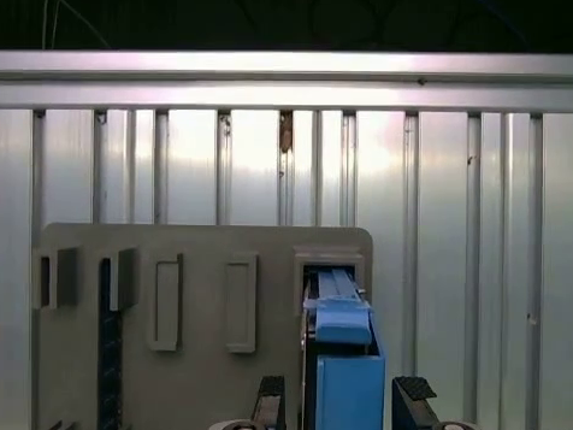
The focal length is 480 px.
Operator: Estimate the distance that separates pixel (x=405, y=98) and the disk at (x=348, y=393).
Robot: 210 millimetres
Operator: For this image, determine the depth of the disk at (x=348, y=393).
Robot: 143 millimetres
Operator: Now find how far pixel (x=244, y=384) is from pixel (x=151, y=399).
Robot: 59 millimetres
Operator: Is pixel (x=506, y=255) less than 120 millimetres from the camera?
Robot: no
